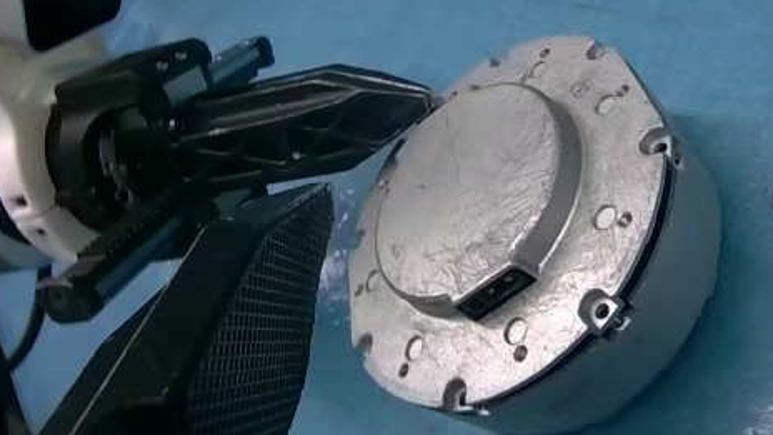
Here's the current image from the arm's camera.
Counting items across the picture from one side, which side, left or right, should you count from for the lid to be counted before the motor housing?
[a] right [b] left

b

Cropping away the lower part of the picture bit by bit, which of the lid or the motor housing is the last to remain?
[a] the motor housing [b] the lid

b

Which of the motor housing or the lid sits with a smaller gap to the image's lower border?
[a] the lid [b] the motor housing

b

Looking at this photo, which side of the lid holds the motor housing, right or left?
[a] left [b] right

b

